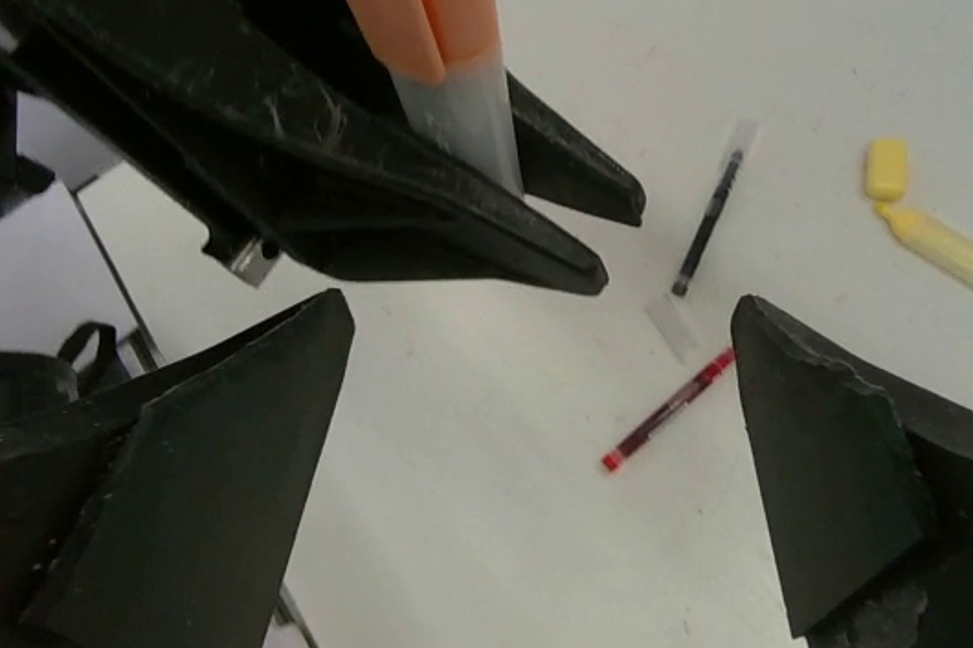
range to the yellow highlighter at 950,250 from gripper tips (inches):
14
the red pen at 713,369 distance from lens (inches):
16
L/R offset to the red pen at 713,369 (inches; use signs: + is right):
+3
